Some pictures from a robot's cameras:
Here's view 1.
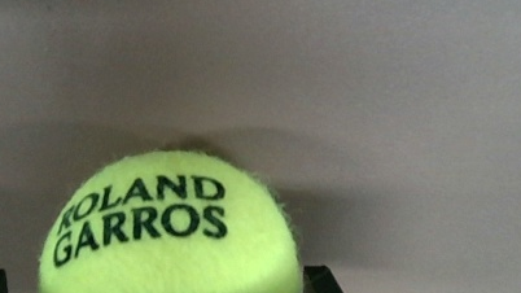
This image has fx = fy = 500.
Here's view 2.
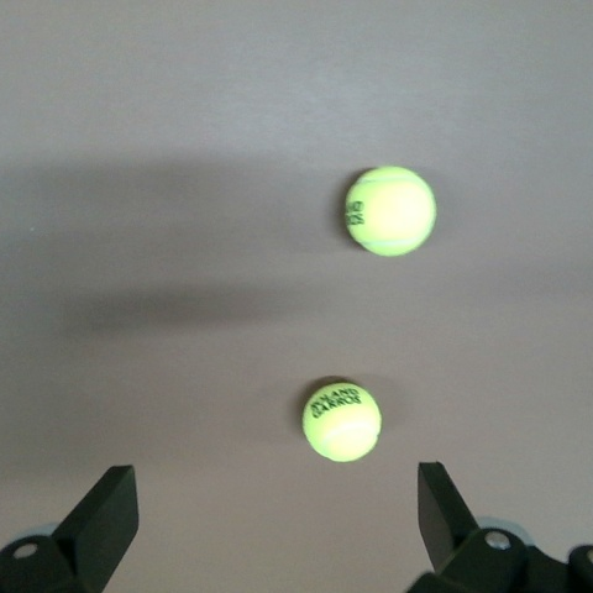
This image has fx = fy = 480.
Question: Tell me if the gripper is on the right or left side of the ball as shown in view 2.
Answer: Left

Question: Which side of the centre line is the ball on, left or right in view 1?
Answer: Left

